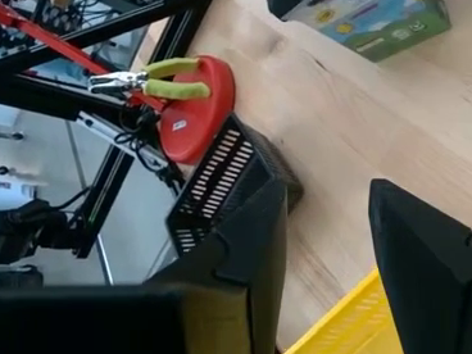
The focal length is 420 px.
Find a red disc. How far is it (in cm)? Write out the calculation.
Pixel: (191, 118)
Endpoints: (179, 161), (215, 59)
Size in pixels = √((215 − 179)² + (161 − 59)²) = 108 px
Physical size ≈ 13.9 cm
Depth = focal length × physical size ÷ size in pixels = 420 × 13.9 ÷ 108 = 54.1 cm
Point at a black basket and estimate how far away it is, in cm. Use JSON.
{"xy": [243, 162], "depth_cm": 44.9}
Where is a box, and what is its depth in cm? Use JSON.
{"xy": [375, 8], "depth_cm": 30.1}
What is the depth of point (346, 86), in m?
0.386
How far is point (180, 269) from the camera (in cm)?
6.1
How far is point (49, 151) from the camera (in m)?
4.175
